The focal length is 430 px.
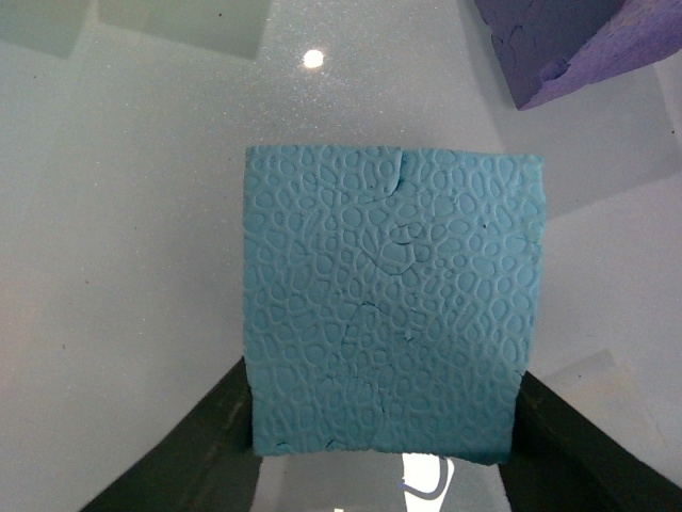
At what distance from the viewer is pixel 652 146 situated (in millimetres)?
149

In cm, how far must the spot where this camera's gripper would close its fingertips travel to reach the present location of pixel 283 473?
6.8

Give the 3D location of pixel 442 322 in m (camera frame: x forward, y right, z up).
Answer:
(0.078, 0.019, -0.011)

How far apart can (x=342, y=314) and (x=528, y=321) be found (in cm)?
3.4

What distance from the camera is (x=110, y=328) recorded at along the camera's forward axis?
0.145 m

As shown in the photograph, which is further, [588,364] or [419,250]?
[588,364]

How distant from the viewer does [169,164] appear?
5.88 inches

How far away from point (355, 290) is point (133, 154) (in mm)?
113

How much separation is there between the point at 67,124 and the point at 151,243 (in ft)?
0.176

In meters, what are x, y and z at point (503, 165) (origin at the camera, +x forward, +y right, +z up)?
(0.081, 0.031, 0.018)

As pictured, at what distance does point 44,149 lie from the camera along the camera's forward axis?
0.150m

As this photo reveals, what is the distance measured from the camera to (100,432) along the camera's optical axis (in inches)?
5.60

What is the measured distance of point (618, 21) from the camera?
99mm

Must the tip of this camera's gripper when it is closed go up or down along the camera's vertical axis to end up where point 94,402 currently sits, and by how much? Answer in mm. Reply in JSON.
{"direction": "down", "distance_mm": 26}

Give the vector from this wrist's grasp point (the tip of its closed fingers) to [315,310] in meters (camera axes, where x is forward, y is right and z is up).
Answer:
(-0.021, -0.013, 0.013)

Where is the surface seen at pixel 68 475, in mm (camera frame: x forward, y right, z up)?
(141, -92, -72)

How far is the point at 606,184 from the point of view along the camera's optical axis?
0.148 metres

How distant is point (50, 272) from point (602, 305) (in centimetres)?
19.1

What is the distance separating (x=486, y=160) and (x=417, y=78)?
0.276ft

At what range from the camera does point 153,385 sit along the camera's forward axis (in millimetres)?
144

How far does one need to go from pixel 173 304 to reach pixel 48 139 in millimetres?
75

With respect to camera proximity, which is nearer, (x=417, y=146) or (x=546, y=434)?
(x=546, y=434)

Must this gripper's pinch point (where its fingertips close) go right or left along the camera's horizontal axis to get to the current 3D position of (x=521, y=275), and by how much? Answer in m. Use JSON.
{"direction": "right", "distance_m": 0.026}

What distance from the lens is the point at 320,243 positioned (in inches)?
3.13

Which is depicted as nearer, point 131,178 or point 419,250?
point 419,250
